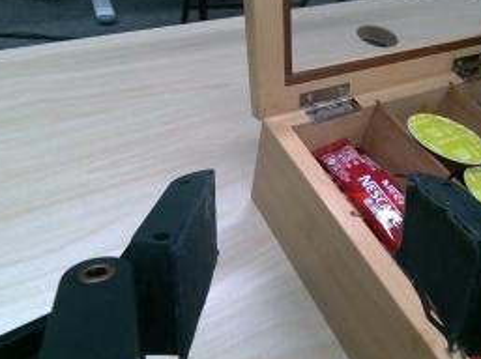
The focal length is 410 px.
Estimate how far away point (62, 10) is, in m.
1.563
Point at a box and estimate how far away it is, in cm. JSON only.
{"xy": [416, 77], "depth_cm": 28.8}
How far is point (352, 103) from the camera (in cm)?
26.5
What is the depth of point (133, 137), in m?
0.317
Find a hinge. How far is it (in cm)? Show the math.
Location: (328, 103)
Edge pixels: (323, 88), (332, 118)
Apparent size = sqrt((332 - 323)^2 + (118 - 88)^2) = 31 px
Actual size: about 2.0 cm
Depth = focal length * actual size / apparent size = 410 * 2.0 / 31 = 26.5 cm
